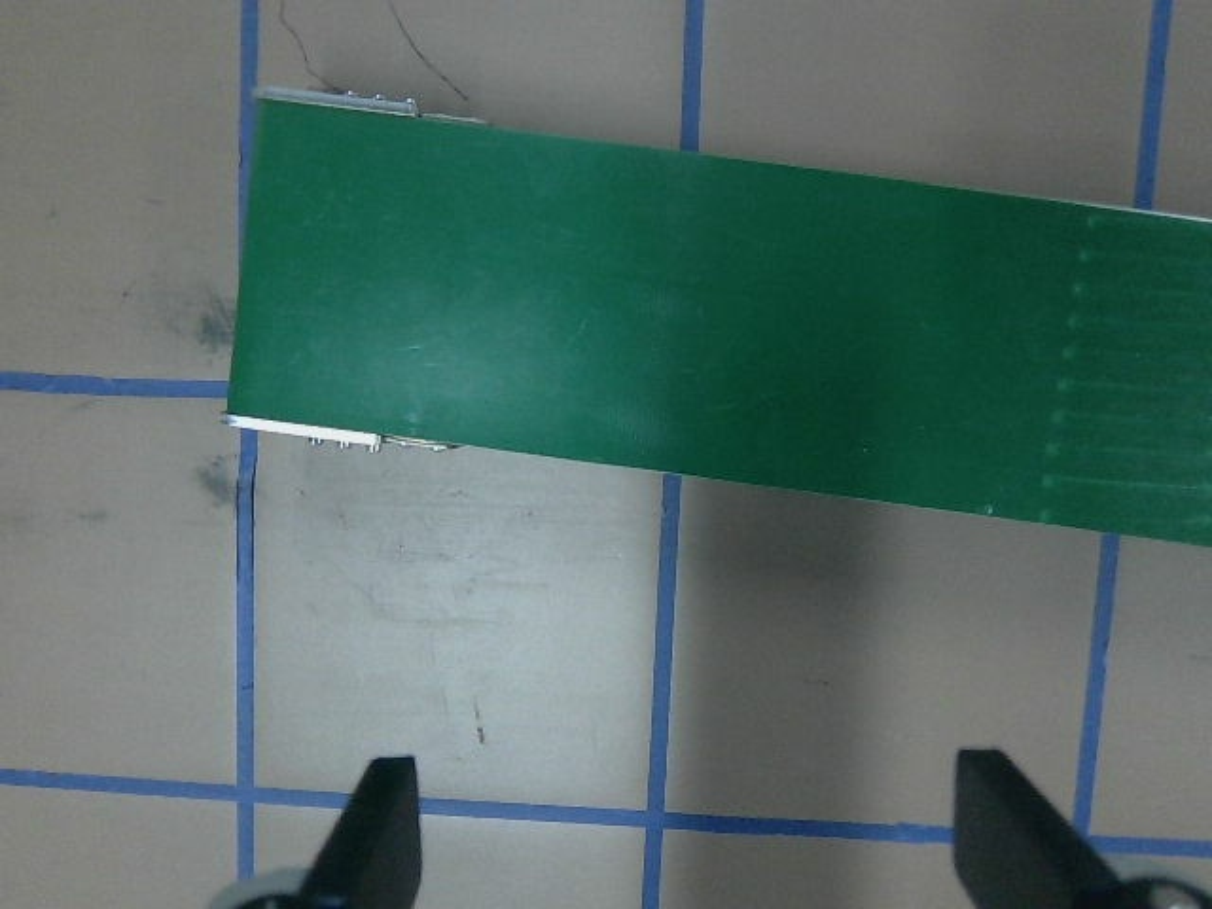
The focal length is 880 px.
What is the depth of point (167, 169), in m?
0.487
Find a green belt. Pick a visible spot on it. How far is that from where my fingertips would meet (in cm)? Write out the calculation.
Where the fingertips would meet: pixel (679, 772), depth ≈ 16.0 cm
Green belt: pixel (457, 283), depth ≈ 41.5 cm
Ahead = object depth - fingertip depth = 41.5 - 16.0 = 25.5 cm
Right of the fingertips ≈ -8.6 cm
Down from the fingertips ≈ -13.9 cm
Total distance = √(ahead² + right² + down²) = √(25.5² + (-8.6)² + (-13.9)²) = 30.3 cm
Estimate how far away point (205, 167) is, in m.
0.486
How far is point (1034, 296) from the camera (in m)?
0.406
